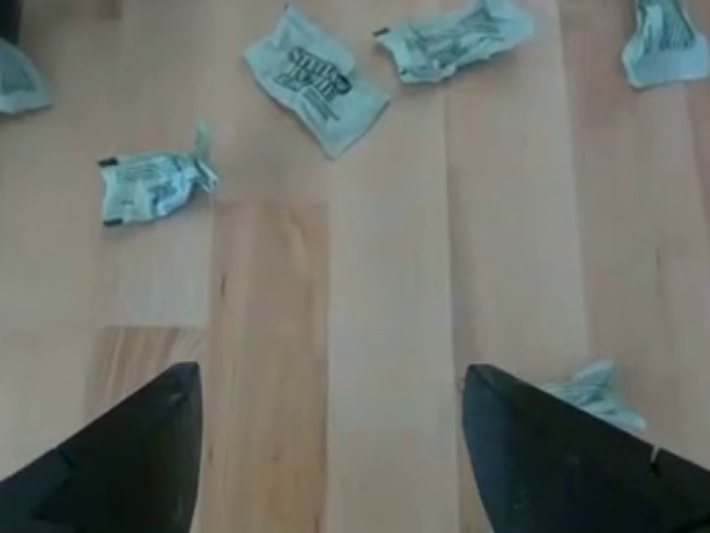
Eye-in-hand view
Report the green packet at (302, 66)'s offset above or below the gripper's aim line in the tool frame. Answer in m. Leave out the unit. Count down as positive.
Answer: -0.045
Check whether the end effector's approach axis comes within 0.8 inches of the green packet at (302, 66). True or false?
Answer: false
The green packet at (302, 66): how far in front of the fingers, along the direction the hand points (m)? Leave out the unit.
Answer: 0.171
